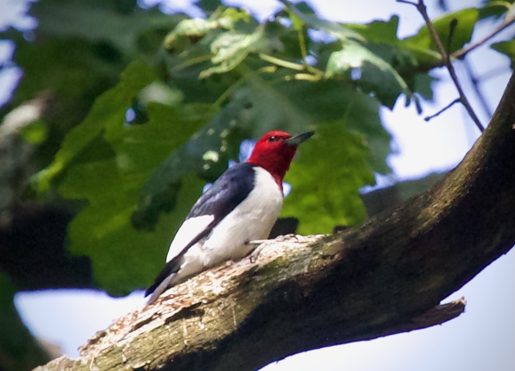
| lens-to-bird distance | 816 mm |
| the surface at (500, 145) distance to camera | 601 mm |
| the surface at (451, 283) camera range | 645 mm |
